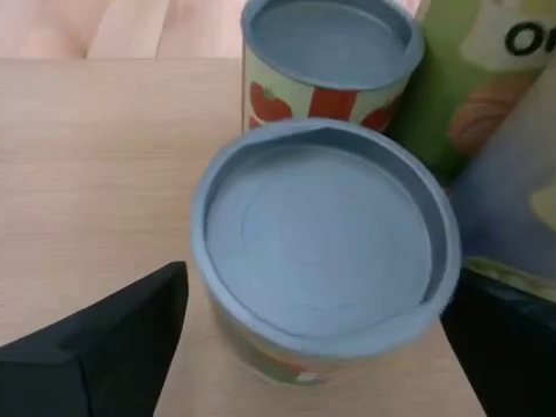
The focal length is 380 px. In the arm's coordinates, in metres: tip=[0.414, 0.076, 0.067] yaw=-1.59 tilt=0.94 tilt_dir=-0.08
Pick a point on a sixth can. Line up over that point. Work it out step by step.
Sixth can: at (323, 249)
Spot straight below the gripper: (316, 273)
Gap right in the image ≈ -0.003 m
Gap up in the image ≈ -0.005 m (measured parallel to the ground, though from here the point appears above the landing spot)
Image right, in the arm's axes = (cos(yaw), sin(yaw)) = (cos(-1.59), sin(-1.59)) = (-0.019, -1.000)
Image up, in the arm's axes = (-sin(yaw), cos(yaw)) = (1.000, -0.019)
Move = gap right * image right + gap up * image up = -0.003 * (-0.019, -1.000) + (-0.005) * (1.000, -0.019) = (-0.005, 0.003) m
Target = tip + move = (0.414, 0.076) + (-0.005, 0.003) = (0.409, 0.079) m
Length of the move = sqrt((-0.005)^2 + 0.003^2) = 0.006 m
Lined up already (within 0.02 m)? 0.006 < 0.02, so yes
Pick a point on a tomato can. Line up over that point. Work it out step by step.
Tomato can: at (329, 58)
Spot straight below the gripper: (316, 273)
Gap right in the image ≈ 0.005 m
Gap up in the image ≈ 0.073 m
Image right, in the arm's axes = (cos(yaw), sin(yaw)) = (cos(-1.59), sin(-1.59)) = (-0.019, -1.000)
Image up, in the arm's axes = (-sin(yaw), cos(yaw)) = (1.000, -0.019)
Move = gap right * image right + gap up * image up = 0.005 * (-0.019, -1.000) + 0.073 * (1.000, -0.019) = (0.073, -0.006) m
Target = tip + move = (0.414, 0.076) + (0.073, -0.006) = (0.487, 0.070) m
Length of the move = sqrt(0.073^2 + (-0.006)^2) = 0.073 m
Lined up already (within 0.02 m)? 0.073 >= 0.02, so no
